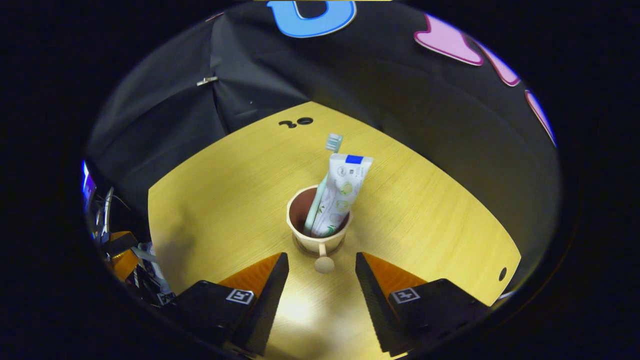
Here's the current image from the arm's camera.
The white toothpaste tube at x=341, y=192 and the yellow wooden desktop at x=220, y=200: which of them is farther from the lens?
The yellow wooden desktop
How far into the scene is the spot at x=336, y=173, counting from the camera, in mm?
146 millimetres
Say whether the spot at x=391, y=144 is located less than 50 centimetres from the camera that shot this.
Yes
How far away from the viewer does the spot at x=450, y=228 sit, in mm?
246 millimetres
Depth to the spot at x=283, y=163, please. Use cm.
38.5 centimetres
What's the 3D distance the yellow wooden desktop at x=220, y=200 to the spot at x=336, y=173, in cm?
31.3 centimetres
